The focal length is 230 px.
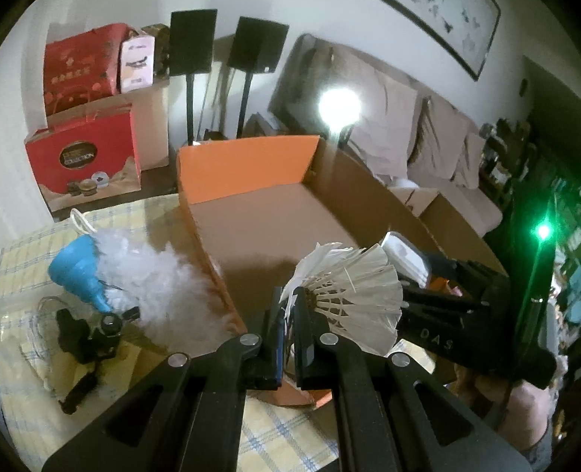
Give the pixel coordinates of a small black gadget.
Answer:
[91,335]

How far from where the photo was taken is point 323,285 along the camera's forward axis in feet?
0.43

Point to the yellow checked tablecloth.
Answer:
(289, 440)

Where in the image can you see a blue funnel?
(78,271)

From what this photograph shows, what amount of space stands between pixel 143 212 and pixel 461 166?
1871 millimetres

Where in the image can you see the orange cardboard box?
(248,170)

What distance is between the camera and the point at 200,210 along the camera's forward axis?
1.016 ft

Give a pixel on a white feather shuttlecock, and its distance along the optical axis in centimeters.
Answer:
(349, 294), 13.1 centimeters

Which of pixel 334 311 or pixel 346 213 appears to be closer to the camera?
pixel 334 311

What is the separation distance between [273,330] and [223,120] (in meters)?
1.08

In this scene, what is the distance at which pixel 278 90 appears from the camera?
0.93 m

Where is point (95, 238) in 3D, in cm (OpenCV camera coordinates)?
(-18.2, 0.2, 15.9)

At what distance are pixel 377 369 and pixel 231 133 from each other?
1.14m

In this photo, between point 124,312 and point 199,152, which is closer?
point 124,312

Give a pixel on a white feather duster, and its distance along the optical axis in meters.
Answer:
[159,290], 0.157 meters

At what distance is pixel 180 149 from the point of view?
0.24 m

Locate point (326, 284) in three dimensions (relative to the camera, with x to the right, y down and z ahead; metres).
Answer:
(0.021, 0.028, 0.132)

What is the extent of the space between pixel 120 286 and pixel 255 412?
16.4 centimetres

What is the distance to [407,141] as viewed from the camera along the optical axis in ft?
3.23

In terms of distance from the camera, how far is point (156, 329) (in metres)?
0.15

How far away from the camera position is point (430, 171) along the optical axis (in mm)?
1193

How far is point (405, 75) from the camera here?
3.004 ft

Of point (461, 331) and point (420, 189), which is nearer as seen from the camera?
point (461, 331)
